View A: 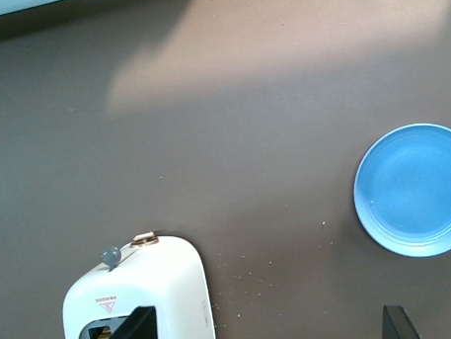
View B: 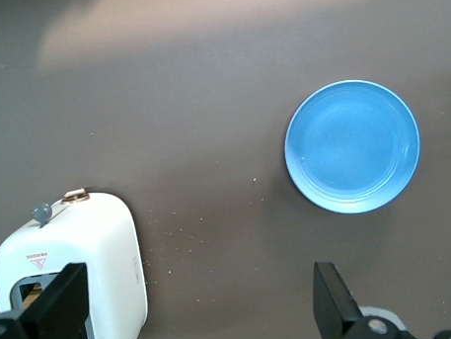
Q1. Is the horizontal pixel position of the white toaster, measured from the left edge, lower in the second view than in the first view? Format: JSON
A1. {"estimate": "yes"}

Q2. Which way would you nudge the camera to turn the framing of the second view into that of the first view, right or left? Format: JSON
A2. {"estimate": "left"}

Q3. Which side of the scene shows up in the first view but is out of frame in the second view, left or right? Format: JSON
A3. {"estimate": "left"}

